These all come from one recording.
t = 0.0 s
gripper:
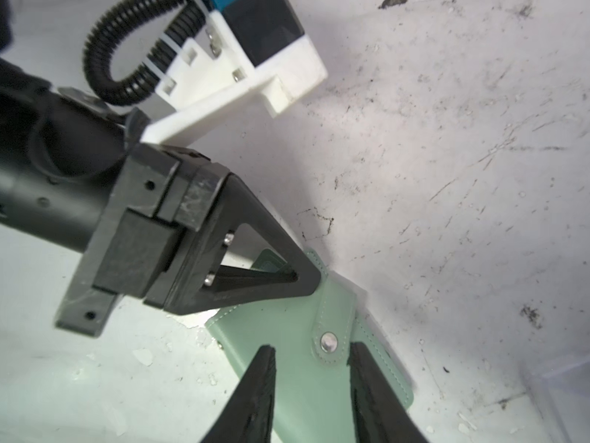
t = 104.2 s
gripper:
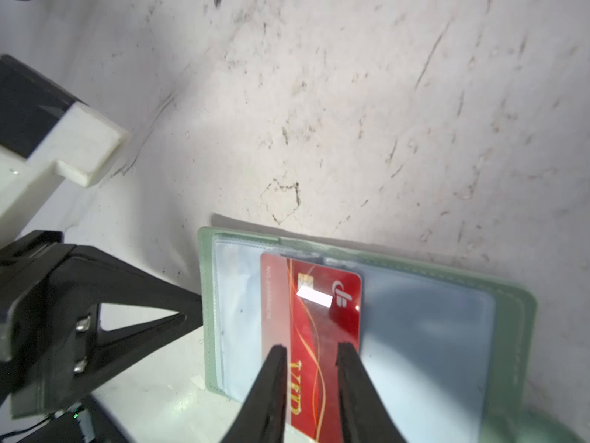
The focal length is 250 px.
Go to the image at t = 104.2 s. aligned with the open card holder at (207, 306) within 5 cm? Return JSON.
{"value": false}
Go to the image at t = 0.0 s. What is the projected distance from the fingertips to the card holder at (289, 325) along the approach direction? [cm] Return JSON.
{"value_cm": 4.8}
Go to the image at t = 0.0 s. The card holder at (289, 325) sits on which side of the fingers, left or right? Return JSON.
{"value": "left"}
